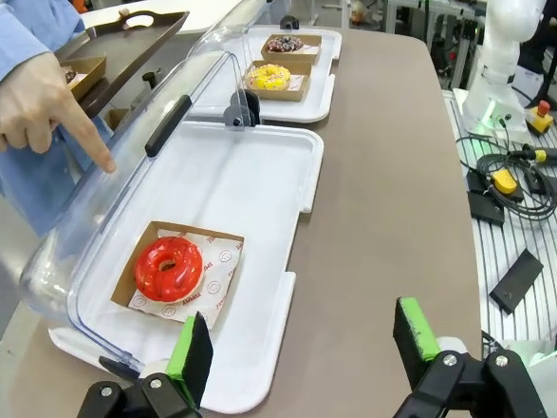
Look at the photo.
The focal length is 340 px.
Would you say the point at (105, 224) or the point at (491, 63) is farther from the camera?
The point at (491, 63).
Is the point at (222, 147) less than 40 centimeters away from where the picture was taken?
Nope.
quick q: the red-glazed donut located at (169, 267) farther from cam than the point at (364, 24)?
Nope.
